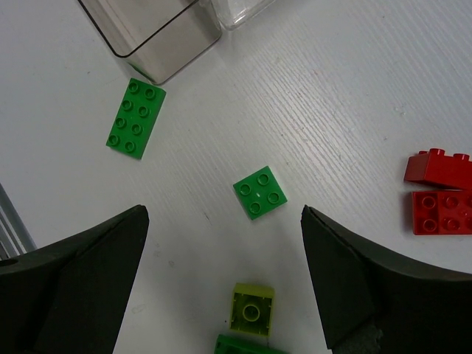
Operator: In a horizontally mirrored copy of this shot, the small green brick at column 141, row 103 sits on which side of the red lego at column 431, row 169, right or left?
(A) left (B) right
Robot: (B) right
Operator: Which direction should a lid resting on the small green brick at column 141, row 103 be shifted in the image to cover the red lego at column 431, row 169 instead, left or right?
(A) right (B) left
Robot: (A) right
